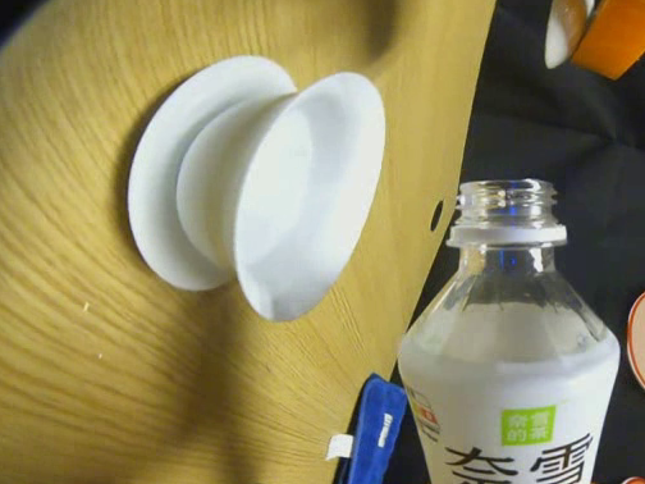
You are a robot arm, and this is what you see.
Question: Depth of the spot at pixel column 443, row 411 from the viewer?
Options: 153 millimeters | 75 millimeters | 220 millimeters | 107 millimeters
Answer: 75 millimeters

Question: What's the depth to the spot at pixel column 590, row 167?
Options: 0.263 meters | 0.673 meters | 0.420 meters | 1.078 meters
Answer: 0.673 meters

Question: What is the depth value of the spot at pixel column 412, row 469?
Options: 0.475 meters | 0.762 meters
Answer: 0.475 meters

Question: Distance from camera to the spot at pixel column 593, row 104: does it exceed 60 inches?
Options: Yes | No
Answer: No

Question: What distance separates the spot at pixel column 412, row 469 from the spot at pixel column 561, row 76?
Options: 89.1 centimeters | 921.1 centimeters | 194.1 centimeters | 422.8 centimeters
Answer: 89.1 centimeters

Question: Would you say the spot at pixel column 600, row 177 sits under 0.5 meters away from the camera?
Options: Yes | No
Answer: No

